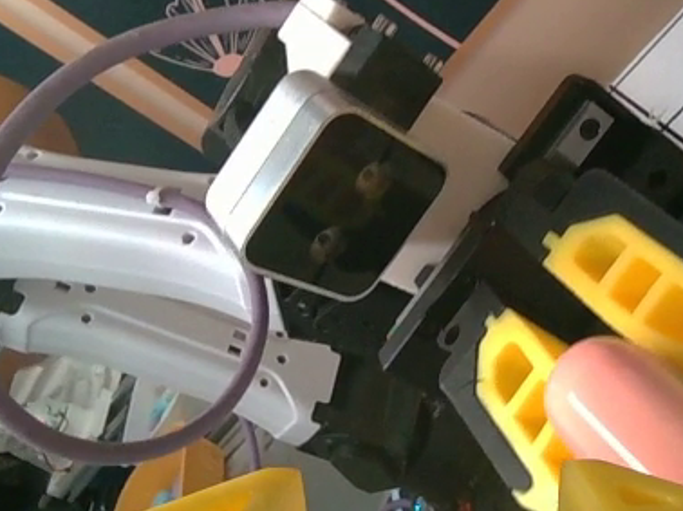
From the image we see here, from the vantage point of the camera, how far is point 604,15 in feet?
2.231

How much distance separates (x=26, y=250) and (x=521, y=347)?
0.883 ft

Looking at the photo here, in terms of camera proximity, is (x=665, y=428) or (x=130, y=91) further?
(x=130, y=91)

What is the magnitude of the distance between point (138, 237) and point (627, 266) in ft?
0.789

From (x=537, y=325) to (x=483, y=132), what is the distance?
55 mm

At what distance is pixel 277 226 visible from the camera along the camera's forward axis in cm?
15.5

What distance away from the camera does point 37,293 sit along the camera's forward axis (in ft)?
1.325

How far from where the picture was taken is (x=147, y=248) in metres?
0.332

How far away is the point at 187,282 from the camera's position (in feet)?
1.101

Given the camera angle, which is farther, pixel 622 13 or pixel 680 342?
pixel 622 13

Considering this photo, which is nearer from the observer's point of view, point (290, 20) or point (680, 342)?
point (680, 342)

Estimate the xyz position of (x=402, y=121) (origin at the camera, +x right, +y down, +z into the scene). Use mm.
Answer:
(15, -32, 170)

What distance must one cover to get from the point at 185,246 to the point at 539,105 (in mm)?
505

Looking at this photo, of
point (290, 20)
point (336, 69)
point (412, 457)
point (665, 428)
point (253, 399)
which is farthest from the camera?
point (412, 457)

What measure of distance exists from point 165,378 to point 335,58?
0.308 meters

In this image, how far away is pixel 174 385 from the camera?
1.422 ft

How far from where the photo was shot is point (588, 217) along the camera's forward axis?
0.511ft

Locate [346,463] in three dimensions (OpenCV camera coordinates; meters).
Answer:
(0.004, 0.134, 0.466)

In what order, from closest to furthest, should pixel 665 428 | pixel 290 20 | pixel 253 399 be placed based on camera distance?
1. pixel 665 428
2. pixel 290 20
3. pixel 253 399

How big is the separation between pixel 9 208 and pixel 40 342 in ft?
0.326

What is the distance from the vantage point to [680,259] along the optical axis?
5.41 inches

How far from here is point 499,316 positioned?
165 millimetres

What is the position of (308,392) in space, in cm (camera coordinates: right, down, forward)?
(-1.9, 8.3, 44.1)
